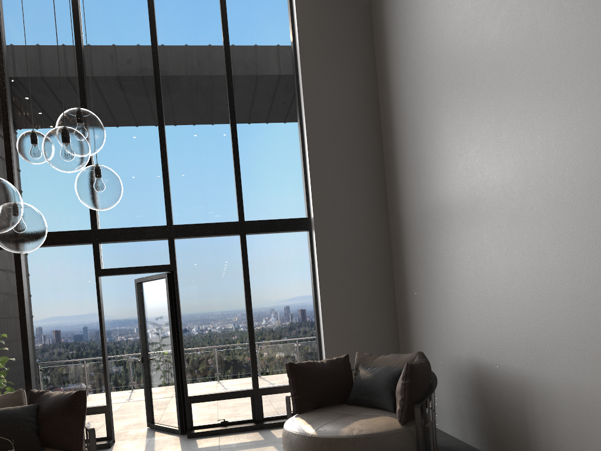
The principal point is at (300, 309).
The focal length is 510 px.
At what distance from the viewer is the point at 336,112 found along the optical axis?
6.30 metres

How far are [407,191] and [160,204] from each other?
2.92 metres

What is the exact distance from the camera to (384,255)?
6384mm

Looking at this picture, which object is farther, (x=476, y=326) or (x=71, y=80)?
(x=71, y=80)

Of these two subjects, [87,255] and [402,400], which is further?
[87,255]

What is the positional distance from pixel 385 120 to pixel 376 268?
1794 millimetres

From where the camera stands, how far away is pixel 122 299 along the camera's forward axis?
904 inches

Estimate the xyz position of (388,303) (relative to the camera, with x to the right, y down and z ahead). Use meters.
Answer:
(1.09, -0.07, 6.39)

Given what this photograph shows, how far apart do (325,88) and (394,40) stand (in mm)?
972

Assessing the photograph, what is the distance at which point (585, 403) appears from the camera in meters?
3.22

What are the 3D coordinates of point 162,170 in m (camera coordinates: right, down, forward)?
(-1.64, -1.65, 6.11)

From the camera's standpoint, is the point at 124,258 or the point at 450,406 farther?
the point at 124,258

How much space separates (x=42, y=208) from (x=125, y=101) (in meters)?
1.61

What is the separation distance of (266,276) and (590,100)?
4.10 m

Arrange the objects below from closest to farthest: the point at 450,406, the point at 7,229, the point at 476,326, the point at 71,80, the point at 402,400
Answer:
the point at 7,229 → the point at 402,400 → the point at 476,326 → the point at 450,406 → the point at 71,80

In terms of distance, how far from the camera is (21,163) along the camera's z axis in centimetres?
595

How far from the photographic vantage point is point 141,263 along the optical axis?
20.2ft

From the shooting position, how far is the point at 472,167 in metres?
4.33

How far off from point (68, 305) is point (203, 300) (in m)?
1.55

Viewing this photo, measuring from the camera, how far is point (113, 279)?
75.0 ft

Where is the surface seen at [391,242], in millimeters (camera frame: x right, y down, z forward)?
(1129, -826, 6396)

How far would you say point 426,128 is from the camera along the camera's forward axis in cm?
514

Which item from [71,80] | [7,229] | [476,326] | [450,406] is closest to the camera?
[7,229]
